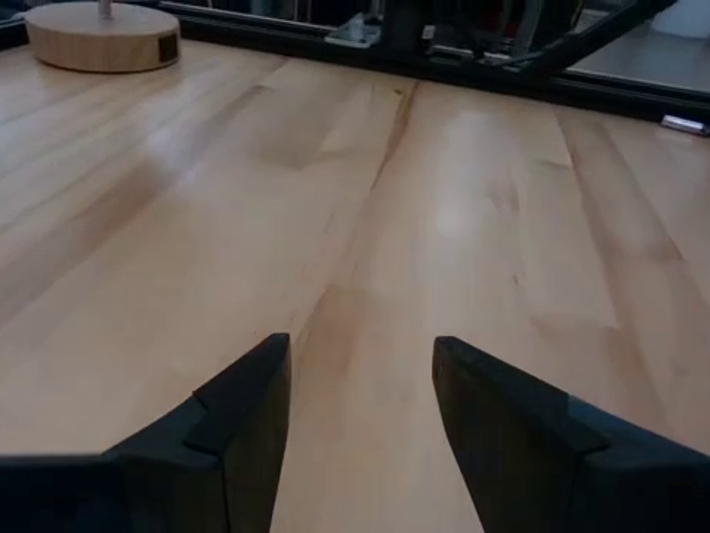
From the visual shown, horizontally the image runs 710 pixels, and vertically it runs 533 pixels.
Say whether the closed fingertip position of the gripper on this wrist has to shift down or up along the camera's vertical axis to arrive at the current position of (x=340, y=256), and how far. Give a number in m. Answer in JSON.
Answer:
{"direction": "up", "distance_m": 0.025}

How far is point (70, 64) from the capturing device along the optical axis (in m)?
0.40

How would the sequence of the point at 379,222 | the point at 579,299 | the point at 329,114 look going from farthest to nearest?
the point at 329,114 > the point at 379,222 > the point at 579,299

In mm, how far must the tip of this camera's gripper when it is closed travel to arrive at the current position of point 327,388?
72

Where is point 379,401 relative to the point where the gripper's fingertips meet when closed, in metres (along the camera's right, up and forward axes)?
(0.007, -0.029, 0.065)

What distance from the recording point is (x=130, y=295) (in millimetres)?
199

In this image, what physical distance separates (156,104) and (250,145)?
10.7 centimetres

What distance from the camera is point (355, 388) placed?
0.584ft

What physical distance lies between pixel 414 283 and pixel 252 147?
0.550 ft

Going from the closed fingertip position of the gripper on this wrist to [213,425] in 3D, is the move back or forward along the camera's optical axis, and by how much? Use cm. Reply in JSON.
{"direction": "back", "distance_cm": 4.7}

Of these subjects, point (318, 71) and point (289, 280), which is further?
point (318, 71)

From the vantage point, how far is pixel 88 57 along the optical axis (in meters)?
0.40

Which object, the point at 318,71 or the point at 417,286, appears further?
the point at 318,71

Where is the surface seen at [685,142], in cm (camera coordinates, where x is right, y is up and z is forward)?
(30.1, 11.3, 46.1)

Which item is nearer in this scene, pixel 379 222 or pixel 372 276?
pixel 372 276

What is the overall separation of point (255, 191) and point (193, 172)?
4.4cm

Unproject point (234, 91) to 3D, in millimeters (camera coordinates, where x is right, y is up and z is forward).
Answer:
(-108, 156, 419)

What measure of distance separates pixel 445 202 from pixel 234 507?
0.27 metres

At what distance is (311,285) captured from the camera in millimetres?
222

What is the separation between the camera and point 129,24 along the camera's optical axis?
1.434 ft

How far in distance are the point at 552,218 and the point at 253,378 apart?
271 mm

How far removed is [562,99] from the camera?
19.80 inches

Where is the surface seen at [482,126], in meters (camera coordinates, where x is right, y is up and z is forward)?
(0.110, 0.122, 0.427)

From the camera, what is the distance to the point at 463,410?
0.298 ft

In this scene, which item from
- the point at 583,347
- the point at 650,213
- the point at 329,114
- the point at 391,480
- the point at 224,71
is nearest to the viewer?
the point at 391,480

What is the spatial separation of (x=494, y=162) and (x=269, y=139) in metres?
0.17

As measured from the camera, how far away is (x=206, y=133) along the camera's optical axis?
0.34 m
